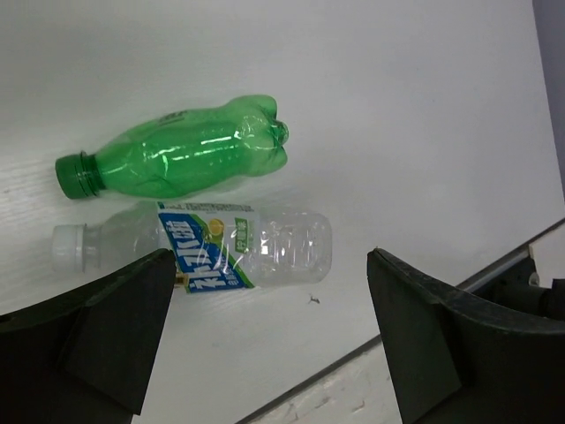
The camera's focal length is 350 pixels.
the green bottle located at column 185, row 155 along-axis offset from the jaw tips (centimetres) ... 10.0
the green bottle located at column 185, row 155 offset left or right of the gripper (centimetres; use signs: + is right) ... -6.2
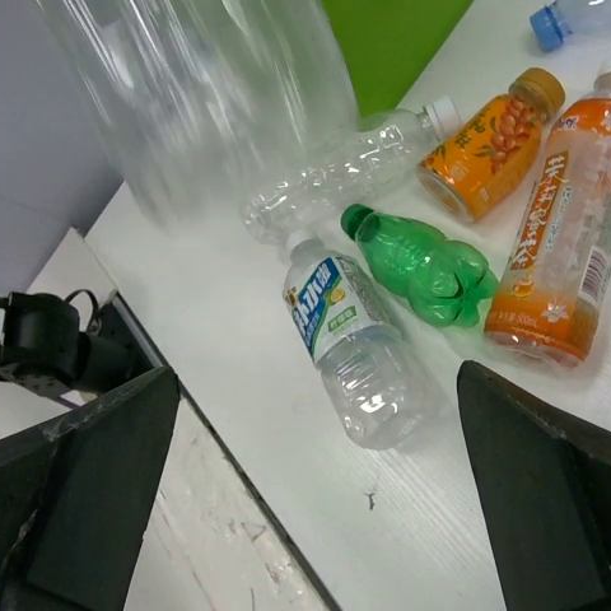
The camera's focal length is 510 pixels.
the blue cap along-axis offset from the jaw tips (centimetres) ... 34.5
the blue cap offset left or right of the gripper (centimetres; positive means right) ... 17.9
